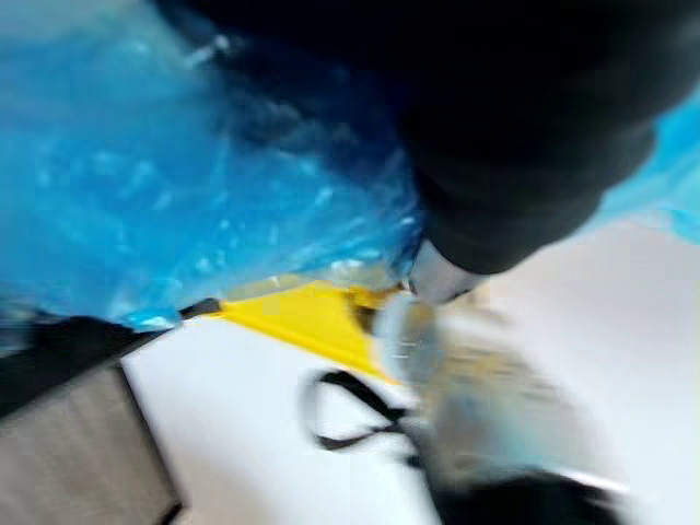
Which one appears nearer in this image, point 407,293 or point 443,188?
point 443,188

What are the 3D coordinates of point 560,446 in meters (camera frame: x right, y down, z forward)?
(0.066, 0.058, 0.111)

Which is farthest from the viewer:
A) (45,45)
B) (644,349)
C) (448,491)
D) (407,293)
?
(644,349)

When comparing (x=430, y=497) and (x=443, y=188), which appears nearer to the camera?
(x=443, y=188)

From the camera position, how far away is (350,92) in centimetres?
6.5

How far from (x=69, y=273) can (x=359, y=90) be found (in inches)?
2.81

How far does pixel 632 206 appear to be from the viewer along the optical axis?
0.563 ft

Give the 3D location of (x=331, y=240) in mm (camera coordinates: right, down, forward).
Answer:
(-8, -8, 84)

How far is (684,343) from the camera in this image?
0.28 metres

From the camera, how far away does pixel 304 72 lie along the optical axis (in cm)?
6.2

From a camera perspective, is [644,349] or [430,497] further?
[644,349]

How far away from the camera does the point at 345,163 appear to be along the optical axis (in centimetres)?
7.3

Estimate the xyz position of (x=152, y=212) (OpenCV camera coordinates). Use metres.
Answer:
(-0.043, -0.012, 0.068)

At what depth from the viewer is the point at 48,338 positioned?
148mm

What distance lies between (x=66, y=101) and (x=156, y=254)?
0.03m

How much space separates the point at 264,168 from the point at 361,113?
0.076 feet

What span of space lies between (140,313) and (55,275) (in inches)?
0.83

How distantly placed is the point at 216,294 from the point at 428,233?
2.28 inches

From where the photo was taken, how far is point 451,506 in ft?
0.28

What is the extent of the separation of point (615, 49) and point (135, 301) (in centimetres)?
10.2

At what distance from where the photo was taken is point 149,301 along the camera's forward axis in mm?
84

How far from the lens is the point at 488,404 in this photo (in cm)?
9.4

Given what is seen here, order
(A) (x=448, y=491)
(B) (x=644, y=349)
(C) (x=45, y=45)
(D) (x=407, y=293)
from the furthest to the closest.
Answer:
(B) (x=644, y=349), (D) (x=407, y=293), (A) (x=448, y=491), (C) (x=45, y=45)
